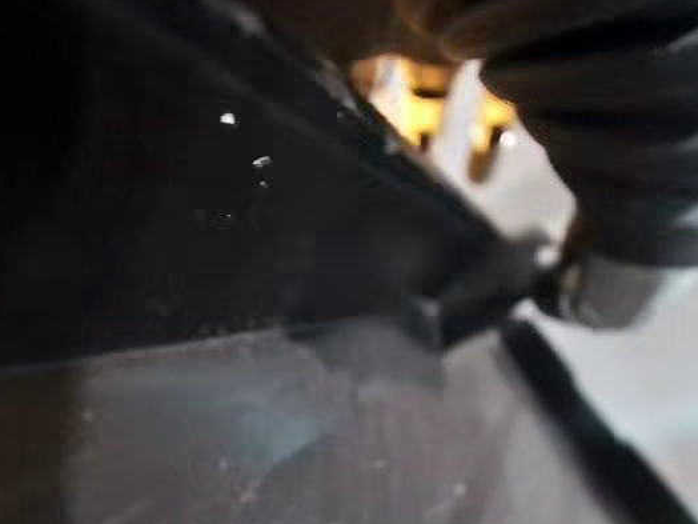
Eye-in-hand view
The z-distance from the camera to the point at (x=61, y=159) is 7.8 cm.
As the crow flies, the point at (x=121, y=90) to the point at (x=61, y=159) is 1.7 cm.
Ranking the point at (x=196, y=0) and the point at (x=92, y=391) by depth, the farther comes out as the point at (x=92, y=391).
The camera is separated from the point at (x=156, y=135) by 8.6 cm.
